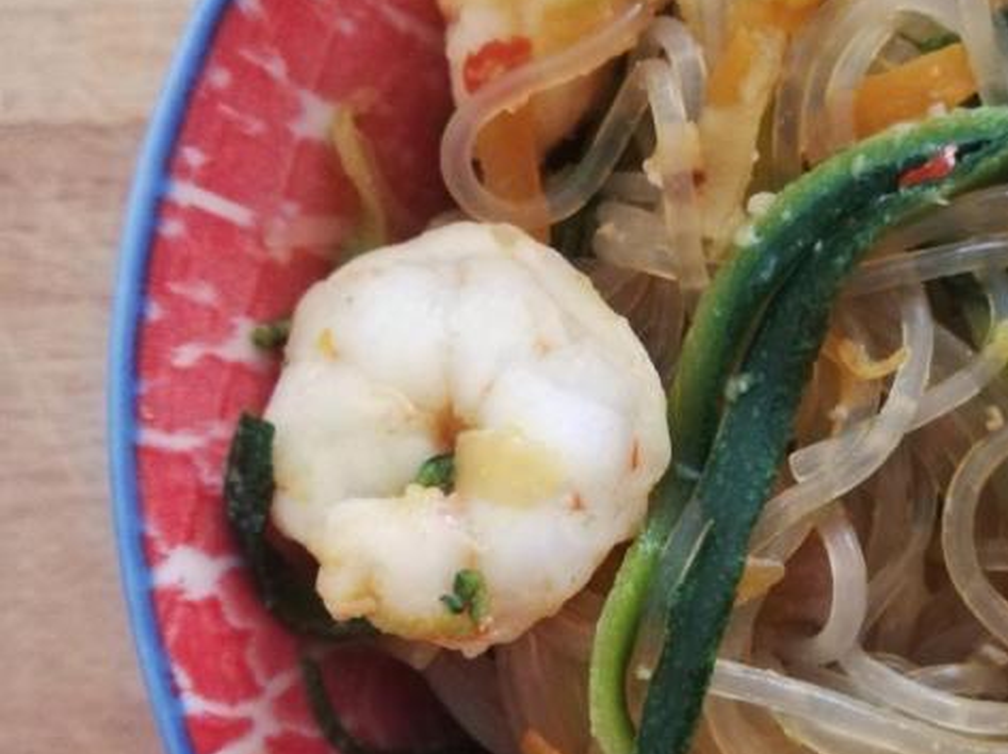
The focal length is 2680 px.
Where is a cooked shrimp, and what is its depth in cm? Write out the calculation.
Pixel: (463, 435)
Edge pixels: (429, 640), (497, 226)
Size in pixels = √((497 - 429)² + (640 - 226)²) = 420 px
Physical size ≈ 3.4 cm
Distance from the camera = focal length × physical size / size in pixels = 2680 × 3.4 / 420 = 21.7 cm
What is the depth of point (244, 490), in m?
0.223
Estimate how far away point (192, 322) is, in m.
0.224
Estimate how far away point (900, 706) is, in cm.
23.2
